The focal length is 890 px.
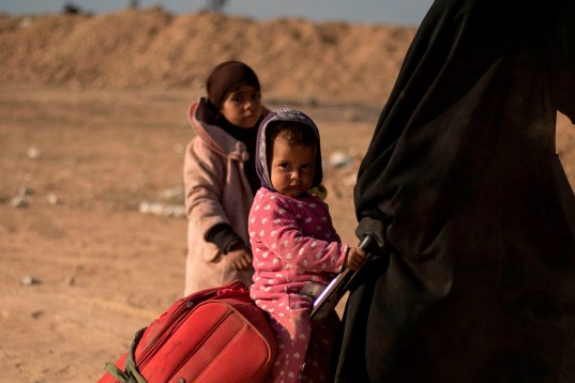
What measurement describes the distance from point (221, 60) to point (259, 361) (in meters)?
22.6

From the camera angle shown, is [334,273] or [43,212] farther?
[43,212]

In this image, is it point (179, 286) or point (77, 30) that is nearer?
point (179, 286)

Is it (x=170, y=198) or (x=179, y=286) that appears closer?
(x=179, y=286)

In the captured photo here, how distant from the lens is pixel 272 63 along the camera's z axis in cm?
2625

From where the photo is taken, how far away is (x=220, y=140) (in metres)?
4.27

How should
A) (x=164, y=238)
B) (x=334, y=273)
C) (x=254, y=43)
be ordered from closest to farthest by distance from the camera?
1. (x=334, y=273)
2. (x=164, y=238)
3. (x=254, y=43)

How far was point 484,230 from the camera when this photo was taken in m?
2.91

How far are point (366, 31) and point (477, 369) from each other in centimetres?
2590

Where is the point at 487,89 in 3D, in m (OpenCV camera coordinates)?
(0.63, -0.32, 2.87)

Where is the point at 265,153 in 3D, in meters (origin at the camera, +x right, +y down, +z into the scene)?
(-0.08, -0.13, 3.15)

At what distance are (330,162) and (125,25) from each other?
60.6ft

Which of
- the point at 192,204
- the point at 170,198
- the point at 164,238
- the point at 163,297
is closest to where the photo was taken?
the point at 192,204

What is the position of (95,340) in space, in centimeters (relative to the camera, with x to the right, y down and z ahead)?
(-126, 98, 579)

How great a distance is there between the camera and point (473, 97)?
112 inches

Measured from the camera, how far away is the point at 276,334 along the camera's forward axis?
9.92ft

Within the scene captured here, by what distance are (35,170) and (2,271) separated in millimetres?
5155

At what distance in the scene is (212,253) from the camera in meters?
4.24

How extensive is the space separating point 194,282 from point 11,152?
10.1 m

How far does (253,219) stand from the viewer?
10.3ft

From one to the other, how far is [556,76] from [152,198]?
26.4 feet

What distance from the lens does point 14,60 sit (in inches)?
1103

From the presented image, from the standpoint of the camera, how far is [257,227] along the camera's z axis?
3.10 meters
